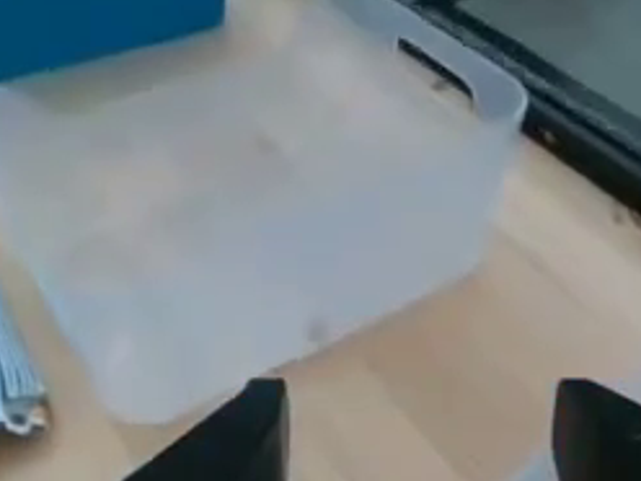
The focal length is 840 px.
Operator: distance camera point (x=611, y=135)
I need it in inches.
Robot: 16.0 inches
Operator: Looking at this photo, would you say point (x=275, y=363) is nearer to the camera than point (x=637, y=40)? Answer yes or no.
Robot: yes
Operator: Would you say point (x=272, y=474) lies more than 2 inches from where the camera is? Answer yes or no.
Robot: yes
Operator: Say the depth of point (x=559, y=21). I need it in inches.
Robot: 90.1 inches
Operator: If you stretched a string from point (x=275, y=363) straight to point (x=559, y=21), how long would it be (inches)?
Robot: 85.7 inches
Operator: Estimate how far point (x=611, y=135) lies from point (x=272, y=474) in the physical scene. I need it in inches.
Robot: 14.0 inches
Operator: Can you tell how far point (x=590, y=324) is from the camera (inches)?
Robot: 13.2 inches
